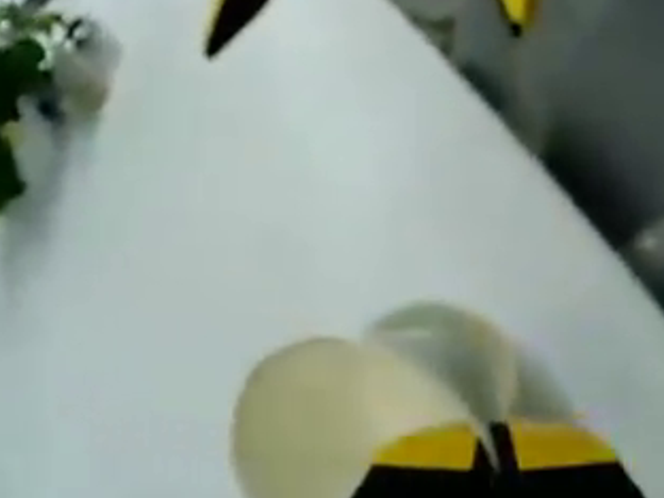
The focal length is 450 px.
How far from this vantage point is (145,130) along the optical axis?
1.753 ft

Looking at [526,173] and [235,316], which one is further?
[235,316]

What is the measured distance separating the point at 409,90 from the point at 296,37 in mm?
173

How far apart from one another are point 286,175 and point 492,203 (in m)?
0.180

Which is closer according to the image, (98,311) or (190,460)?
(190,460)

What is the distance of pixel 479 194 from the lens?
0.300 meters

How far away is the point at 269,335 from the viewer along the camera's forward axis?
13.56 inches

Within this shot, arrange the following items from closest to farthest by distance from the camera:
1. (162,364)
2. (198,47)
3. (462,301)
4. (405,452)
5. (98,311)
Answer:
(405,452)
(462,301)
(162,364)
(98,311)
(198,47)

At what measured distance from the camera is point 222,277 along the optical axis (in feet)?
1.265

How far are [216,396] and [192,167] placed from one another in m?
0.229

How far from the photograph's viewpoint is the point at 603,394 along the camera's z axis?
222mm

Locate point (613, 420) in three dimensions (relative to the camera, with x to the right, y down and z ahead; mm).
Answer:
(157, 105, 215)

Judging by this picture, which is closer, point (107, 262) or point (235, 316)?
point (235, 316)

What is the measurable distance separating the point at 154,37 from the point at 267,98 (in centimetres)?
36.0

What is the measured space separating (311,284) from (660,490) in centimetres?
27.6

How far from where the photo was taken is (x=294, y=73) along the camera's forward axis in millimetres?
434

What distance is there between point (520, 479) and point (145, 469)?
15.86 inches

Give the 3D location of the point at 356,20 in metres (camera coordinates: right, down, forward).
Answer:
(0.012, -0.230, 0.424)

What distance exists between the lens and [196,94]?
0.505m

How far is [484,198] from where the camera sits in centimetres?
29.8

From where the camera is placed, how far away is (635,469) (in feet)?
0.654

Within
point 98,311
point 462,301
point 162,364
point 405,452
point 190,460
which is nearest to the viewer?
point 405,452

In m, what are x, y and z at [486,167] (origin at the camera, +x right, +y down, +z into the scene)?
(0.108, -0.058, 0.304)
